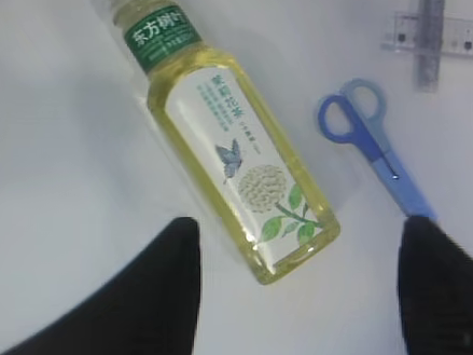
Prompt: 300 mm forward along the gripper axis — would that still leave it short of the yellow-green bottle seen at [224, 121]? Return a boolean.
Response: False

Prompt: Camera view: the yellow-green bottle seen at [224, 121] left or right of the gripper? Answer in a sentence.
Response: The answer is left.

